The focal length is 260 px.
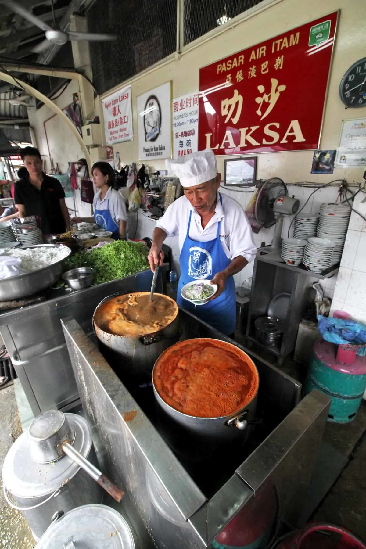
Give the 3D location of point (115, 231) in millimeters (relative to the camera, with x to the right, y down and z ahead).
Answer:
(-1012, -649, 3961)

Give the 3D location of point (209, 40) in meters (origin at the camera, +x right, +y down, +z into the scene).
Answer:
(0.33, -2.93, 3.30)

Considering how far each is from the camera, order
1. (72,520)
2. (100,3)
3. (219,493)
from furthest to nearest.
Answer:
(100,3), (72,520), (219,493)

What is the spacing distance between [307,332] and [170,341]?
2.22m

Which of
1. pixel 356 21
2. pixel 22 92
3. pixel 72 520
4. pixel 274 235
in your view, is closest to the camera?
pixel 72 520

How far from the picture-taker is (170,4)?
375 cm

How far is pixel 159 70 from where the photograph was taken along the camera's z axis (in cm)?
419

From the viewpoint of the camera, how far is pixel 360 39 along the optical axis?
217 cm

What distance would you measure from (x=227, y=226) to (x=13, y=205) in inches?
248

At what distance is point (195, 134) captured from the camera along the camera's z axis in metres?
3.82

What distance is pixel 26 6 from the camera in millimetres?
4426

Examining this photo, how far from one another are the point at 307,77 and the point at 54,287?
9.79 ft

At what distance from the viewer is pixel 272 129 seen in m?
2.91

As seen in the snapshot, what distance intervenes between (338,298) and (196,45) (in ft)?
11.9

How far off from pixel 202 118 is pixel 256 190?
1557 millimetres

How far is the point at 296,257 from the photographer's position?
105 inches

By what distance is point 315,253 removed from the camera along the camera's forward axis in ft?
8.20

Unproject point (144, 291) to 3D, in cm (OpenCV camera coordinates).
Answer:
(-35, 15, 234)

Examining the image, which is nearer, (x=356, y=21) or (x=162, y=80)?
(x=356, y=21)

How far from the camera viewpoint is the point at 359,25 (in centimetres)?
215

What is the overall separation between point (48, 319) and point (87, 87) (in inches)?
249

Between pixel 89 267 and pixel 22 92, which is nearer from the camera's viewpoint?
pixel 89 267

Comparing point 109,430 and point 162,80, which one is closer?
point 109,430
